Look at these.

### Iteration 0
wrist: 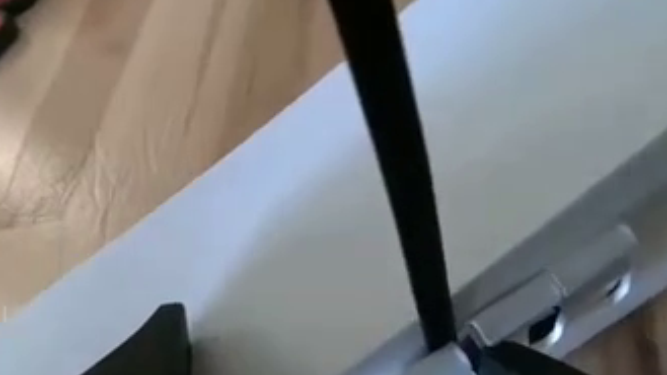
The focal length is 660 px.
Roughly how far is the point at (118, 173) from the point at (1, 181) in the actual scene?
5.0 centimetres

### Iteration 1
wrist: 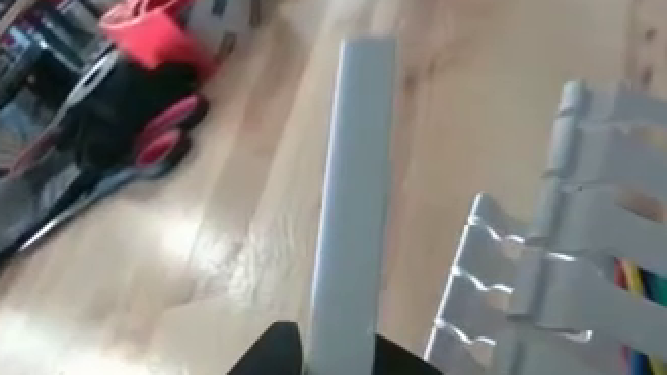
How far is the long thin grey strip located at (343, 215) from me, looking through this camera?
8.9 centimetres

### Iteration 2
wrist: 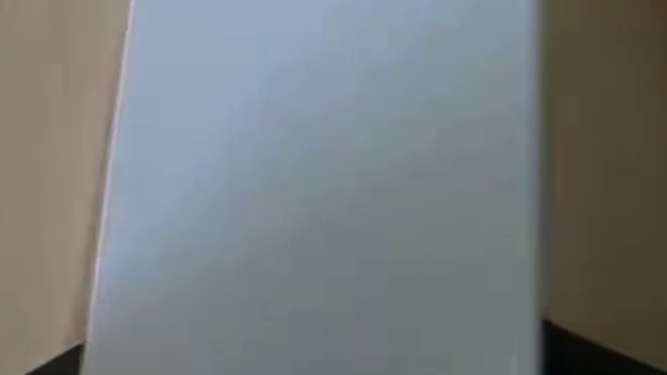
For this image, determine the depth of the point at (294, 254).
8.1 centimetres
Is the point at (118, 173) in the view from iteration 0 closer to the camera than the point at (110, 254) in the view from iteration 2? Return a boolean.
False
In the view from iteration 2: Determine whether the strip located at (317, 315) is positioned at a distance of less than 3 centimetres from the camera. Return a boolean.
False
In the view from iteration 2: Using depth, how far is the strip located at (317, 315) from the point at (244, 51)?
3.6 centimetres
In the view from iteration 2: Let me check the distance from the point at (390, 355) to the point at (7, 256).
9.6 centimetres
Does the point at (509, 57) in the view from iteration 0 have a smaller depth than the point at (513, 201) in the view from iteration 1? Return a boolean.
True
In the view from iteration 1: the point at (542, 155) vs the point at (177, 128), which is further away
The point at (177, 128)
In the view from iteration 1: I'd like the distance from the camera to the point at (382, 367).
8.5 centimetres
